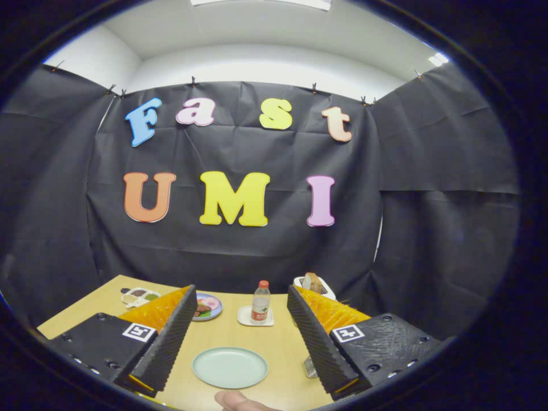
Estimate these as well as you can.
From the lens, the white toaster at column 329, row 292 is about 54.9 centimetres away.
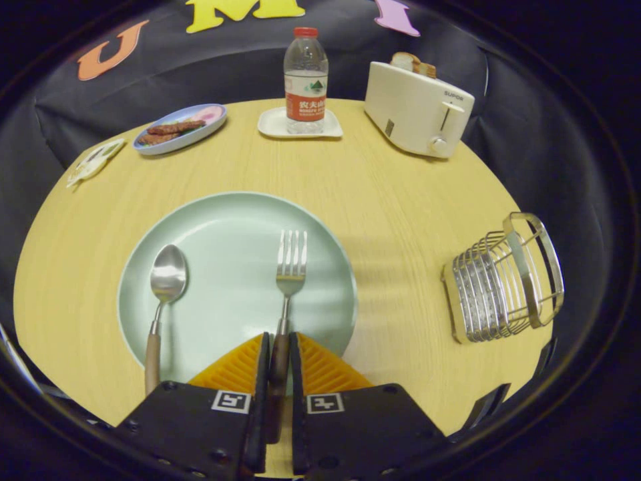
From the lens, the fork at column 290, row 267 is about 17.8 centimetres away.
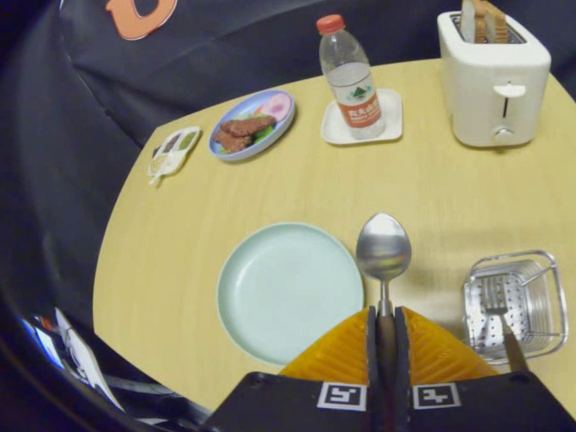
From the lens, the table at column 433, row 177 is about 32.2 centimetres away.
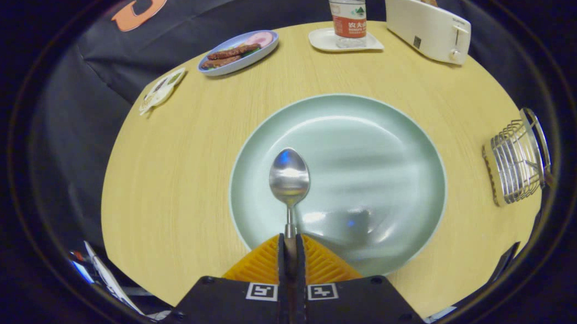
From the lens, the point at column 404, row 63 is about 21.6 centimetres away.
